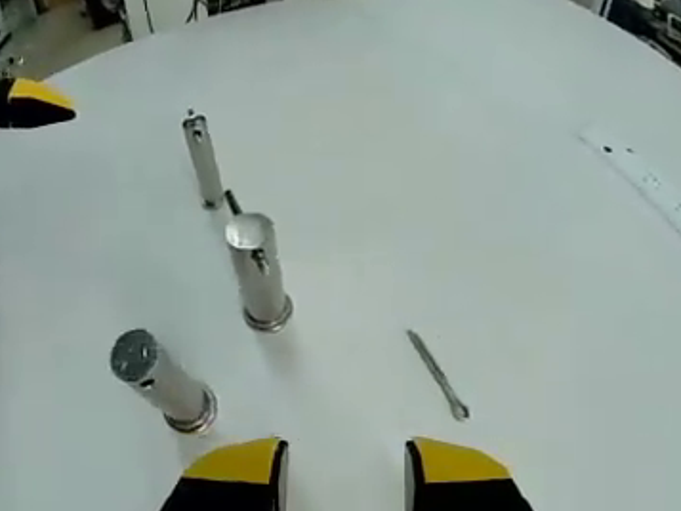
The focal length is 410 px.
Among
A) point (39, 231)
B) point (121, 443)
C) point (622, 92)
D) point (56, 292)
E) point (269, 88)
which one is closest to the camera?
point (121, 443)

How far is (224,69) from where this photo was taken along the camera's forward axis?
37.4 cm

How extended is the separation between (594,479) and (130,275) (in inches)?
10.99

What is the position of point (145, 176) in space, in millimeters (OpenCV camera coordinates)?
(-143, -59, 271)

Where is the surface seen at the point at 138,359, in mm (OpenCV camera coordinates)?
(-66, 34, 118)

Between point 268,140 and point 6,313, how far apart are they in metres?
0.228

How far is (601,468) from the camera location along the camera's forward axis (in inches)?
6.03

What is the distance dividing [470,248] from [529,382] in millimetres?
88

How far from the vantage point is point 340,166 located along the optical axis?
278mm

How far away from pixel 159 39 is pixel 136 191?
32.0 centimetres

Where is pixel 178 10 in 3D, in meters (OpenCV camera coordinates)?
(-0.777, -1.208, 1.603)

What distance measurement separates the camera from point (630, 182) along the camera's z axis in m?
0.291

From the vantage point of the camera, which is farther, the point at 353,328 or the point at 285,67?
the point at 285,67

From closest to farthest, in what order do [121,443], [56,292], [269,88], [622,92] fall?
[121,443] < [56,292] < [269,88] < [622,92]

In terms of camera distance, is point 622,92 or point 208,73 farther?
point 622,92

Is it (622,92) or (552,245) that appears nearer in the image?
(552,245)

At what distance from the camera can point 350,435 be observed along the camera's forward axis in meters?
0.169

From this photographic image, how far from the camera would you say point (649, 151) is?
328 millimetres

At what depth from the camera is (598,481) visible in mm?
149

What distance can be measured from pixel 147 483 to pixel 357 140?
26.3cm

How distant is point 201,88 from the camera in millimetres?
350

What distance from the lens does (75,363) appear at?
18.0cm

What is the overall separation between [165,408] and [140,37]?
2.079 meters
